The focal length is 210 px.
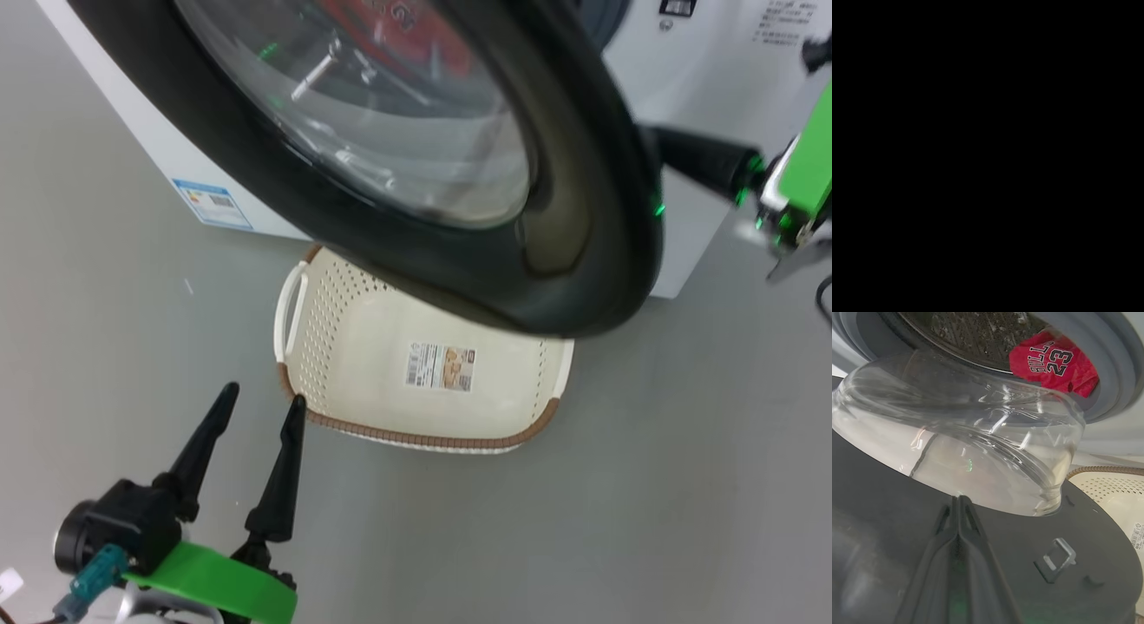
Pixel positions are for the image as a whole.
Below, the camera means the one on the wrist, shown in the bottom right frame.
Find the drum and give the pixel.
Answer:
(977, 334)

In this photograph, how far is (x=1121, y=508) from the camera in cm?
47.6

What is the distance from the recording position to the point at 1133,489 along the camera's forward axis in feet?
1.50

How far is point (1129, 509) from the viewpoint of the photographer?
0.48 meters

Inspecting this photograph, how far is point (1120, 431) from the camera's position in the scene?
1.055 ft
